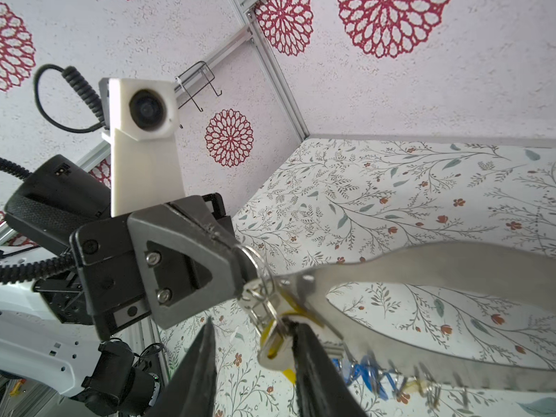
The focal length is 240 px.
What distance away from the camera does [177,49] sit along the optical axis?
0.604 metres

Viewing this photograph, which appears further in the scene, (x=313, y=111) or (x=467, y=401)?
(x=313, y=111)

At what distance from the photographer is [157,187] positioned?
0.522 ft

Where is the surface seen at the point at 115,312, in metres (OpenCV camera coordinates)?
(-0.097, 0.058, 0.134)

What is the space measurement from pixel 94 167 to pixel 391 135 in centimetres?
76.8

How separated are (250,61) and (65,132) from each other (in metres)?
0.536

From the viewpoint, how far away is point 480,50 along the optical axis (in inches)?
16.68

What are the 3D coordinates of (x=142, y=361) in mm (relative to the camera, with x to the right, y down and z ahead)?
(-301, 317, 508)

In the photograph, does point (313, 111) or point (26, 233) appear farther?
point (313, 111)

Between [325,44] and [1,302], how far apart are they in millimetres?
725

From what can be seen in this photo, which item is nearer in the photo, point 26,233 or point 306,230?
point 26,233

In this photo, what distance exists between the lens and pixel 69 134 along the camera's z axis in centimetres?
51.2

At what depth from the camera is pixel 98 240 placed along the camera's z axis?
12.2cm

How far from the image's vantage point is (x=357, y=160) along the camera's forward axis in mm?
627

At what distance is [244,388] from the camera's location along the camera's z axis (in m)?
0.388

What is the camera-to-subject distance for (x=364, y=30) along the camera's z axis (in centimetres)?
51.7

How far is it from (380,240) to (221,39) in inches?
25.65

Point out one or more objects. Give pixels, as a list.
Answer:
- keyring (452, 267)
- small silver ring (259, 265)
- yellow key (274, 348)
